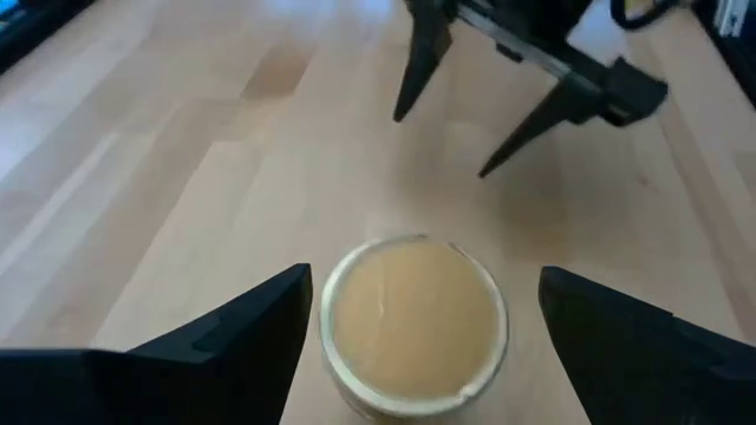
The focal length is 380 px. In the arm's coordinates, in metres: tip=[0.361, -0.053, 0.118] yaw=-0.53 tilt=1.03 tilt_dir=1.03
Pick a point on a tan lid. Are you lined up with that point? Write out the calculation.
Tan lid: at (414, 325)
Going straight down, the gripper lands at: (412, 305)
Gap right in the image ≈ 0.000 m
Gap up in the image ≈ -0.007 m
Image right, in the arm's axes = (cos(yaw), sin(yaw)) = (cos(-0.53), sin(-0.53)) = (0.863, -0.506)
Image up, in the arm's axes = (-sin(yaw), cos(yaw)) = (0.506, 0.863)
Move = gap right × image right + gap up × image up = 0.000 × (0.863, -0.506) + (-0.007) × (0.506, 0.863) = (-0.004, -0.006) m
Target = tip + move = (0.361, -0.053) + (-0.004, -0.006) = (0.357, -0.059) m
Length of the move = √((-0.004)² + (-0.006)²) = 0.007 m
Lined up (within 0.02 m)? 0.007 < 0.02, so yes
